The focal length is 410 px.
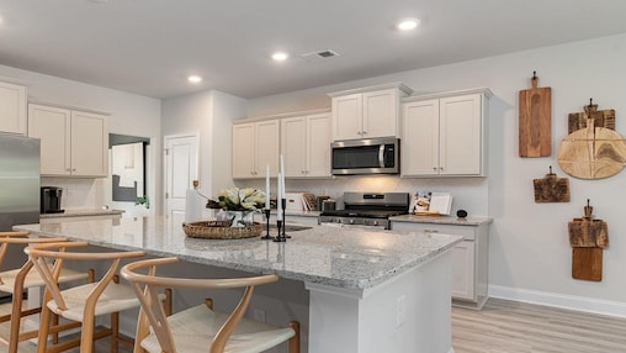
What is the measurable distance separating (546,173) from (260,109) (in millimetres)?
3761

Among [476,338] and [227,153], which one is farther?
[227,153]

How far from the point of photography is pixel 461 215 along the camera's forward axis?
441cm

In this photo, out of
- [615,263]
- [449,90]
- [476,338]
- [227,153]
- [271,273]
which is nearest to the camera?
[271,273]

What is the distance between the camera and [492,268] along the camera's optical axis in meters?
4.42

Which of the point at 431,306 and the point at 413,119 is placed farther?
the point at 413,119

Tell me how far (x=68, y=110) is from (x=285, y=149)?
8.83 ft

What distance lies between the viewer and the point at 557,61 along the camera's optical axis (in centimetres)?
416

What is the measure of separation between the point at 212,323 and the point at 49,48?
12.0ft

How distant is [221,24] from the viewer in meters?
3.46

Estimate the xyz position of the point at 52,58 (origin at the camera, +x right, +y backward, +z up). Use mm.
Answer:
(-2785, -4225, 1257)

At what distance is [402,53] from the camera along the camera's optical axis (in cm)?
427

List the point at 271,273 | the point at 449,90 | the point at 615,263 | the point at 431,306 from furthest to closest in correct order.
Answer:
the point at 449,90 > the point at 615,263 > the point at 431,306 > the point at 271,273

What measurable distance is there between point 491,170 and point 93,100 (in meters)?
5.02

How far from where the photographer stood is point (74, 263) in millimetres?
3113

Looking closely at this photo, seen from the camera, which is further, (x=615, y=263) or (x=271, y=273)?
(x=615, y=263)

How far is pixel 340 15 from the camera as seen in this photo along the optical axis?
3.32 metres

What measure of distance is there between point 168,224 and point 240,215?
0.94m

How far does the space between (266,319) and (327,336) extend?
2.38 ft

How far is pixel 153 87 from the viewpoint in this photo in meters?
5.50

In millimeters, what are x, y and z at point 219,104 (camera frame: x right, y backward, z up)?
(-1334, -5786, 1025)

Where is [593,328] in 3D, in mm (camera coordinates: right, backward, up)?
(2280, -3470, -1247)

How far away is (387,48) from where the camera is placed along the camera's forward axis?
13.5ft
